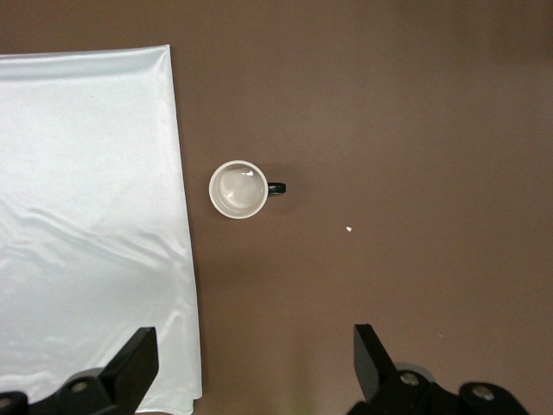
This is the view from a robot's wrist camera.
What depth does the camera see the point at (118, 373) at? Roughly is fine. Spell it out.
one hundred thirteen millimetres
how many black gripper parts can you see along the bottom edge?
there are two of them.
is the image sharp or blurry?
fairly sharp overall
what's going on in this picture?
it's a top-down view of a mug with a dark handle on a brown surface, next to a white cloth, with black gripper parts poking in at the bottom.
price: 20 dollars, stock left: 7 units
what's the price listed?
the price is 20 dollars.
